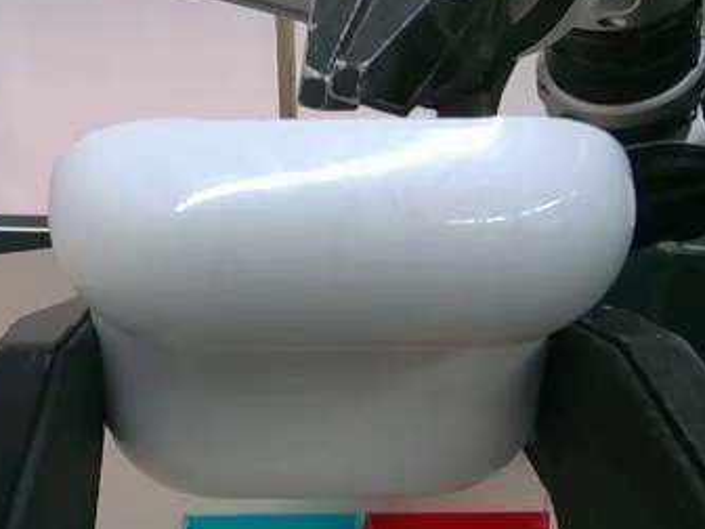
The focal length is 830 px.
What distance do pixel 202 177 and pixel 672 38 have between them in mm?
284

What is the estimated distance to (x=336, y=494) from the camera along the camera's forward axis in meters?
0.096

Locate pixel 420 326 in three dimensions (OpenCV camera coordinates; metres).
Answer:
(0.006, 0.006, 0.079)

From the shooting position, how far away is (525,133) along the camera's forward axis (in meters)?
0.080

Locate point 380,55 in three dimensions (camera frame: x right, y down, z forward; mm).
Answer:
(4, -27, 109)

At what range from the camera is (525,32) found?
173 mm

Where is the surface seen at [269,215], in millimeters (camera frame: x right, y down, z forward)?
(-7, -4, 74)

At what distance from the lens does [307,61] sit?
0.108 meters

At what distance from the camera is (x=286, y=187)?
0.074m

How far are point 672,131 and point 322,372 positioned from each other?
1.011ft

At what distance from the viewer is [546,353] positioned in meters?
0.095

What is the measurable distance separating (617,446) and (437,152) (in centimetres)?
3.2

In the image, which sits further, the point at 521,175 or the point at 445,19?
the point at 445,19

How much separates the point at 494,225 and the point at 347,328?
1.6cm

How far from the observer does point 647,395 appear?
7.7cm

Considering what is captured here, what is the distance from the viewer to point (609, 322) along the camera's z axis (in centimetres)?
8.9

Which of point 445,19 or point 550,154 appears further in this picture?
point 445,19

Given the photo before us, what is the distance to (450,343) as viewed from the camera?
82 millimetres
